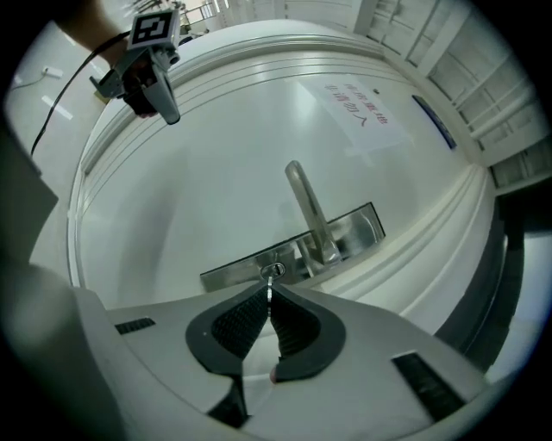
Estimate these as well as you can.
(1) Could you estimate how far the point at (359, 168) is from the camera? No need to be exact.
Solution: 22 cm
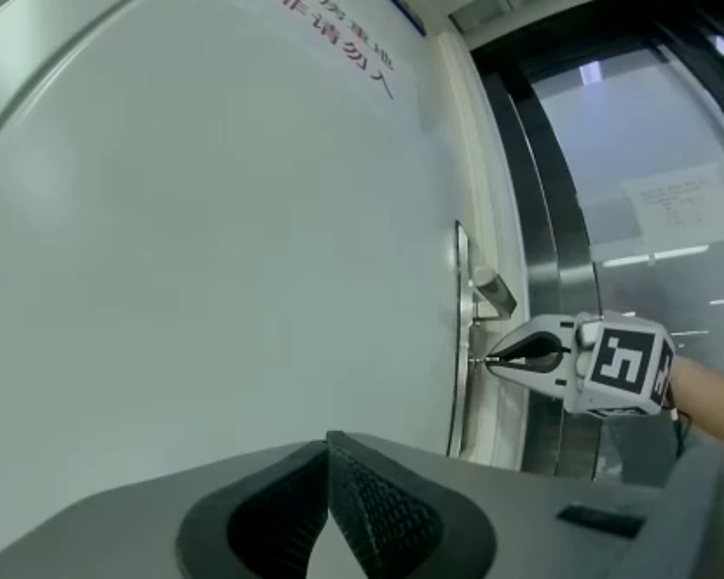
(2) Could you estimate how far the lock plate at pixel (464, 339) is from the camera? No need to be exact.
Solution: 34 cm
